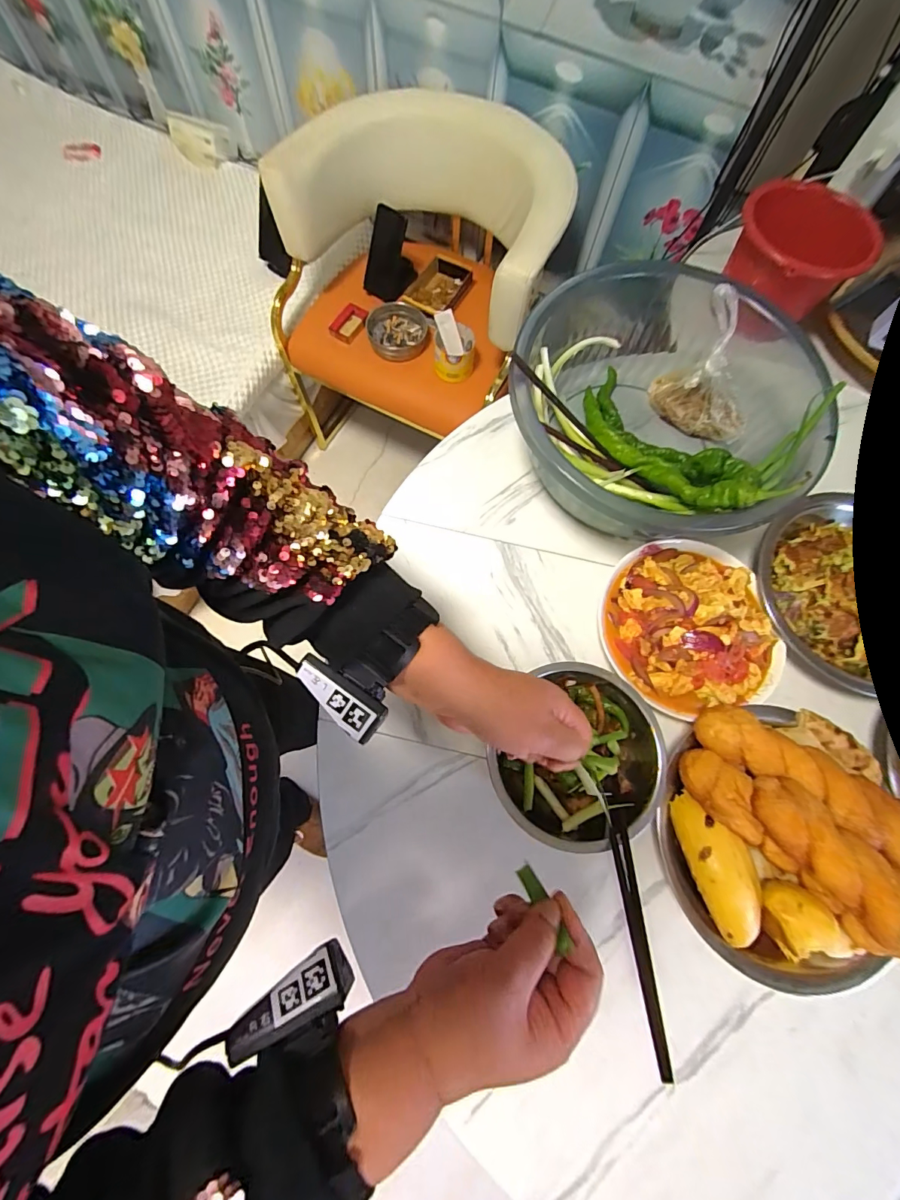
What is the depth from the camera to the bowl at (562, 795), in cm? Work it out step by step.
Opposite edges: (577, 663), (577, 854)
Physical size across the line of sight ≈ 19.0 cm
Apparent size = 854 - 663 = 191 px
Focal length ≈ 450 px
Distance from the camera = focal length · physical size / apparent size = 450 · 19.0 / 191 = 44.8 cm
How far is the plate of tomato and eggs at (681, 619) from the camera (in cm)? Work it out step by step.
Opposite edges: (600, 639), (781, 640)
Physical size across the line of sight ≈ 19.9 cm
Apparent size = √((781 - 600)² + (640 - 639)²) = 181 px
Distance from the camera = focal length · physical size / apparent size = 450 · 19.9 / 181 = 49.5 cm
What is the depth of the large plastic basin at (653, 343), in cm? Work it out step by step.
Opposite edges: (510, 403), (837, 403)
Physical size across the line of sight ≈ 39.1 cm
Apparent size = 837 - 510 = 327 px
Distance from the camera = focal length · physical size / apparent size = 450 · 39.1 / 327 = 53.8 cm
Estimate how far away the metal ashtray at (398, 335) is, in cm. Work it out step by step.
Opposite edges: (366, 331), (431, 331)
Physical size across the line of sight ≈ 15.2 cm
Apparent size = 431 - 366 = 65 px
Distance from the camera = focal length · physical size / apparent size = 450 · 15.2 / 65 = 105.2 cm
